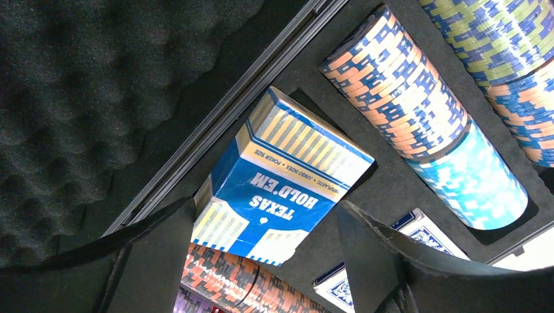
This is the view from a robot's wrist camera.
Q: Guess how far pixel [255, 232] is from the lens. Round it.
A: Around 15 centimetres
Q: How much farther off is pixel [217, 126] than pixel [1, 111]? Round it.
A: Around 4 centimetres
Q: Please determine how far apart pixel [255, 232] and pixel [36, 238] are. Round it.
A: Around 13 centimetres
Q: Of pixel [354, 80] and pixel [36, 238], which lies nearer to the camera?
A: Pixel [354, 80]
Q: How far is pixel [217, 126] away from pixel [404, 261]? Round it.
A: Around 11 centimetres
